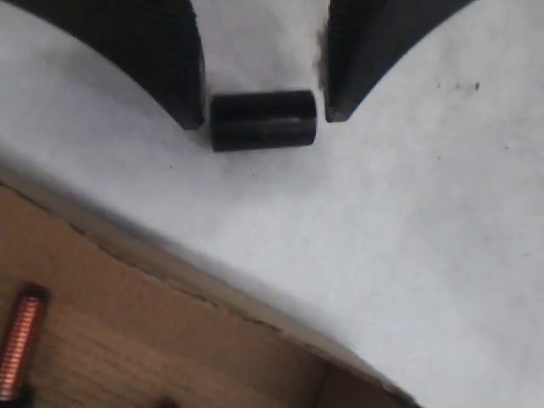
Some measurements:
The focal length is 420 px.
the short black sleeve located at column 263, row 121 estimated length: 0.033 meters
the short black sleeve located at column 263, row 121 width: 0.017 meters
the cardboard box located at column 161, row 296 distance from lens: 0.135 meters
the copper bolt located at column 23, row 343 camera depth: 0.127 meters
